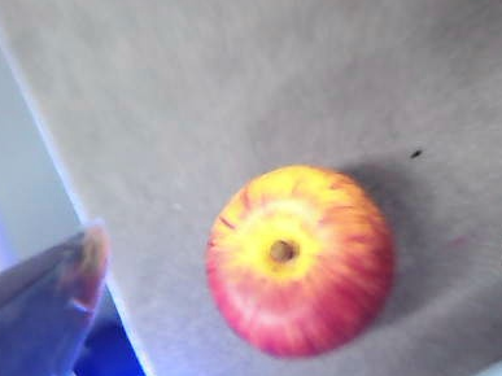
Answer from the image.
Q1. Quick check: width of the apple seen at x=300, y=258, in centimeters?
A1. Roughly 6.6 cm.

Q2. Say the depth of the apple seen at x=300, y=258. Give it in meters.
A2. 0.200 m from the camera.

